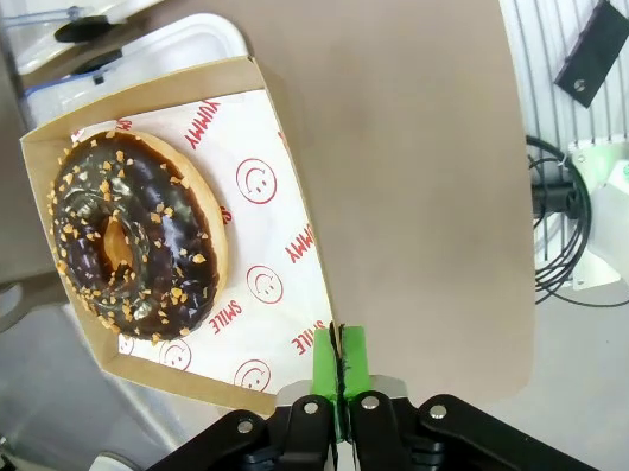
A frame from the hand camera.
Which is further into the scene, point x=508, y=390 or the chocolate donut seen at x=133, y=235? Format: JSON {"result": "point x=508, y=390"}
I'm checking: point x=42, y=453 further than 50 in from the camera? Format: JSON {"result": true}
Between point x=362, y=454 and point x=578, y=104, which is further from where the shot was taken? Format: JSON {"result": "point x=578, y=104"}
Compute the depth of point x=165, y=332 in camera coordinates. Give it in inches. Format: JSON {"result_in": 6.3}
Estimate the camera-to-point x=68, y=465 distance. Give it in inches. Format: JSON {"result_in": 112.9}
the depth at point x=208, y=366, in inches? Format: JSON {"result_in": 7.3}
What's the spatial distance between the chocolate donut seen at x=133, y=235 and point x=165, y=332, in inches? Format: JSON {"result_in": 1.6}
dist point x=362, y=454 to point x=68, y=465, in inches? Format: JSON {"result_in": 156.6}
